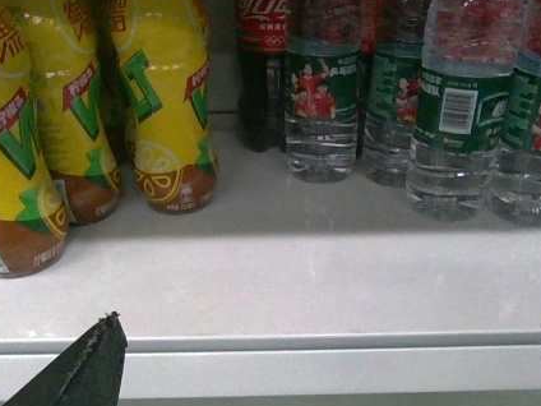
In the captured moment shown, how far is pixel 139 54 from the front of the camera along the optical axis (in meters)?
0.345

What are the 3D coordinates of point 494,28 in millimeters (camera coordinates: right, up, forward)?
(147, 114, 334)

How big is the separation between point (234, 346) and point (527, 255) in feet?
0.719

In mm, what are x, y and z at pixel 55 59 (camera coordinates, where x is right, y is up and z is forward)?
(-138, 92, 335)

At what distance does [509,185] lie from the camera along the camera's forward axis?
385mm

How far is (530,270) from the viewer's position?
0.343m

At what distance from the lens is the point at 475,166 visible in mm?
375

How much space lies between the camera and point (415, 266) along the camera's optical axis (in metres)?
0.350

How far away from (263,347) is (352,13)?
26.3 cm

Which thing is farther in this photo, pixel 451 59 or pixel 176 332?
pixel 451 59

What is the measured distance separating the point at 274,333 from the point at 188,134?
6.60 inches

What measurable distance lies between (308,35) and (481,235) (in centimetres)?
20.5

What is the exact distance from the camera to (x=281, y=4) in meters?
0.443

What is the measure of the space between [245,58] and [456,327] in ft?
1.008

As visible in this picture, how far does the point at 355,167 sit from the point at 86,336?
0.416 metres

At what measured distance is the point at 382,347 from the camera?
295 mm

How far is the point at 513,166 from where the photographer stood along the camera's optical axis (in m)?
0.377

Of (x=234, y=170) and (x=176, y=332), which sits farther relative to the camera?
(x=234, y=170)

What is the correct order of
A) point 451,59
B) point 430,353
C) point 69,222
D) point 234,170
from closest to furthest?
point 430,353 → point 451,59 → point 69,222 → point 234,170

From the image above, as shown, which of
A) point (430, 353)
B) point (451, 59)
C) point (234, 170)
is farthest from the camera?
point (234, 170)

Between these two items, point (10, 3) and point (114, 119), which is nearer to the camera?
point (10, 3)

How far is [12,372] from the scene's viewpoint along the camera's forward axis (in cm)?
28.8

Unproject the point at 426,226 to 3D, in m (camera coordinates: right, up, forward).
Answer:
(0.122, -0.019, 0.395)
